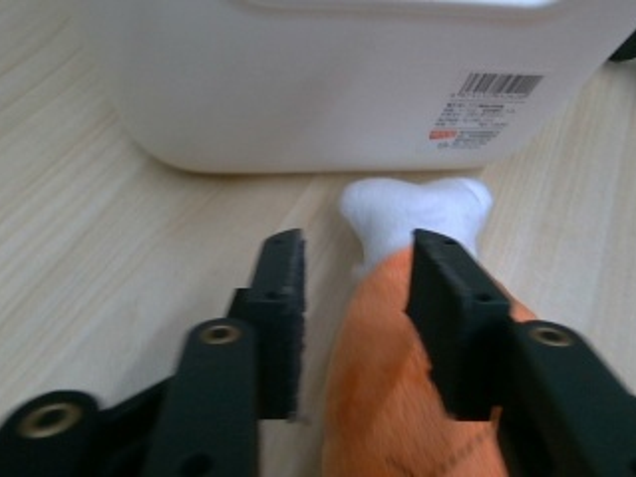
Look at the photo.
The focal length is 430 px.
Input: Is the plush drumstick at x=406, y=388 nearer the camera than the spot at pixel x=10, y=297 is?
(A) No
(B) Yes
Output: (B)
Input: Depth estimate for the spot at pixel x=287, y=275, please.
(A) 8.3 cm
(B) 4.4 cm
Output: (A)
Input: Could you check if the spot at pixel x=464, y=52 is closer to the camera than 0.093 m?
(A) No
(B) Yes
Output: (A)
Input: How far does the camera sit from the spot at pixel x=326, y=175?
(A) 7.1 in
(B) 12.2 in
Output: (A)
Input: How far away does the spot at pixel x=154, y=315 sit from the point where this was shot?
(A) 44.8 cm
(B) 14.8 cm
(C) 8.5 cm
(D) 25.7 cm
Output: (B)
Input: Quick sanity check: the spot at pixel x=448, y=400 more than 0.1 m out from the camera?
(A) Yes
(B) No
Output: (B)
